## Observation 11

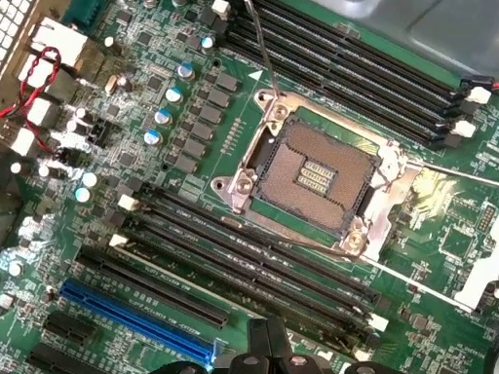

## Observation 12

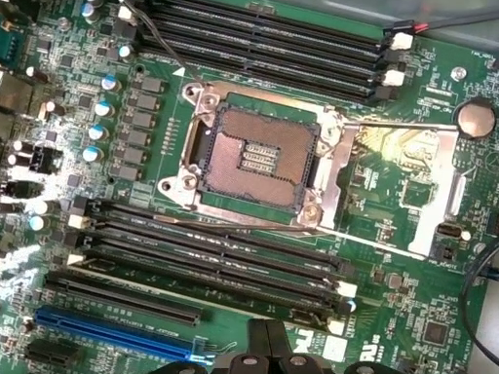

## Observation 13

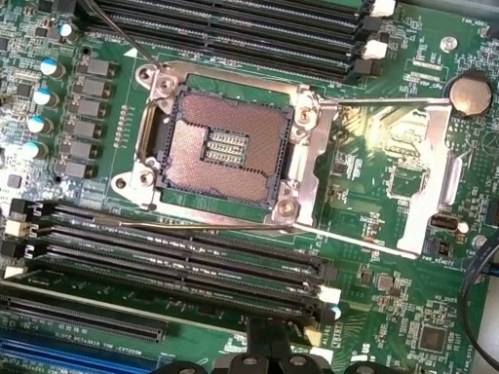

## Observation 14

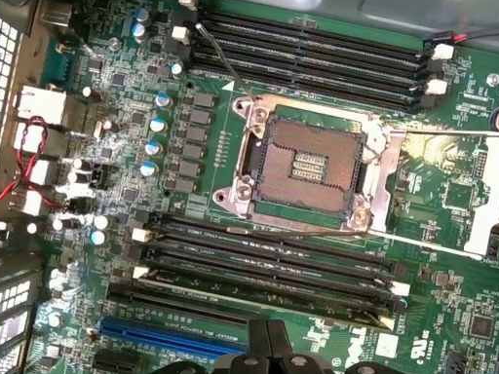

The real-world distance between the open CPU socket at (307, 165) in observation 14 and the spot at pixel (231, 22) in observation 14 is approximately 9.8 centimetres.
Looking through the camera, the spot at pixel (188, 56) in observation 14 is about 21.3 centimetres away.
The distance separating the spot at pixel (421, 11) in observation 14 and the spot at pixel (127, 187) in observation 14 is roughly 19.4 centimetres.
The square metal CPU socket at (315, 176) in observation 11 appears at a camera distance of 22.2 centimetres.
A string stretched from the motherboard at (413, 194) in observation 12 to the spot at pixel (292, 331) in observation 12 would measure 10.4 centimetres.
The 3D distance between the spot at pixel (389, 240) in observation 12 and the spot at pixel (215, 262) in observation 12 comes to 10.0 centimetres.
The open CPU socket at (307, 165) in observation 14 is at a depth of 23.1 centimetres.
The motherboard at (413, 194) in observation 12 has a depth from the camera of 22.1 centimetres.
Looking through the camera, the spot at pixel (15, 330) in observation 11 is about 21.1 centimetres away.
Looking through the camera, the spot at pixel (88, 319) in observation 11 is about 21.4 centimetres away.
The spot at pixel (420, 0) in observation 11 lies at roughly 18.7 centimetres from the camera.
